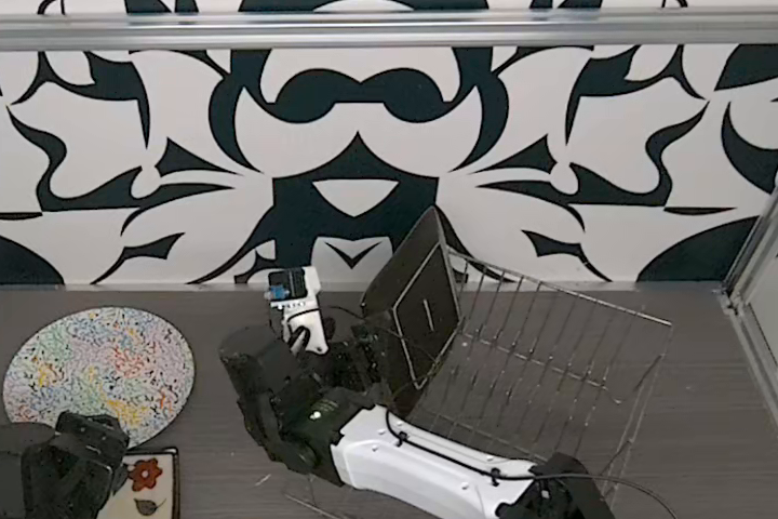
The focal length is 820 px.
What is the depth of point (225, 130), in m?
1.082
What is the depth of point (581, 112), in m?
1.074
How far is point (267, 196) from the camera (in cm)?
116.9
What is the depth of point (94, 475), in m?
0.732
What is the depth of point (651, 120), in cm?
107.9
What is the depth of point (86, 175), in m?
1.144
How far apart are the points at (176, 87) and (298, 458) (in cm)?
55.4
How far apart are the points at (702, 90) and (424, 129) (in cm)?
35.5
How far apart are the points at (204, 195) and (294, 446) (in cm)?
54.6
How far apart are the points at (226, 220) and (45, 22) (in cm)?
34.9
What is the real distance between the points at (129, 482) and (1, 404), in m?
0.237
